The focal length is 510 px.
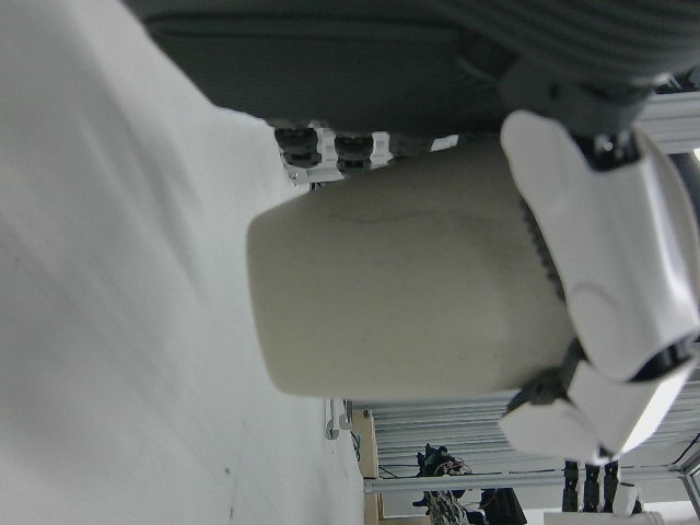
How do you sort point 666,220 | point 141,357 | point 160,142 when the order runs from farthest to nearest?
point 160,142
point 141,357
point 666,220

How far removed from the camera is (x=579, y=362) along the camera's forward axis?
9.1cm

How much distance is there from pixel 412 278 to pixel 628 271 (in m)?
0.044

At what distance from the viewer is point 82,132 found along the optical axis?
7.77 inches

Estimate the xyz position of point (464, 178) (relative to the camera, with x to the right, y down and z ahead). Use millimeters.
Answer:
(25, -18, 112)

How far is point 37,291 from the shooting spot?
6.56 inches

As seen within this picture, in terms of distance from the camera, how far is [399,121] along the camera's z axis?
0.095 meters

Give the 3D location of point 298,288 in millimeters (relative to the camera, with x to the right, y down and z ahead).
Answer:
(-12, 6, 116)

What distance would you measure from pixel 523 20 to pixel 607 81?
0.013m

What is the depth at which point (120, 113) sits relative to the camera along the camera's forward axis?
0.228 meters

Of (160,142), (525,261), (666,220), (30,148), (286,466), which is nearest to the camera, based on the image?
(666,220)

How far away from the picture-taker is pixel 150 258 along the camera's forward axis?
246mm

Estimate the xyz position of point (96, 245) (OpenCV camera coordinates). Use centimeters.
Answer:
(-10.2, -0.6, 20.2)

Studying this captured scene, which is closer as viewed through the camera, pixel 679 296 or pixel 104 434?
pixel 679 296

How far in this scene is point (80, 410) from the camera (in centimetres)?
18.5

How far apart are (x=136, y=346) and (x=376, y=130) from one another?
0.176 metres

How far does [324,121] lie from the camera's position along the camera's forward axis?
9.7cm

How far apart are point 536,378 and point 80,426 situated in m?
0.162

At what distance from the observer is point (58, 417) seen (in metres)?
0.173

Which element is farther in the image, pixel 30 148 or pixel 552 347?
pixel 30 148

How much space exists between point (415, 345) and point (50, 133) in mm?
152

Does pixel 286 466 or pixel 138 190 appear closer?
pixel 138 190

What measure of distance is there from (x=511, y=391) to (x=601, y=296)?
0.044 m
